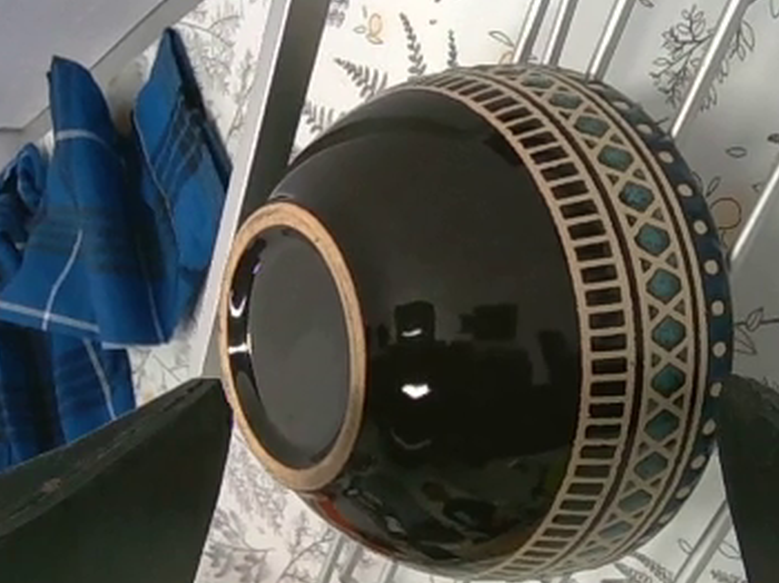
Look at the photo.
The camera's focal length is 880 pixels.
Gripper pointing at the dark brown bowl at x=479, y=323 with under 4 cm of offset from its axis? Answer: Yep
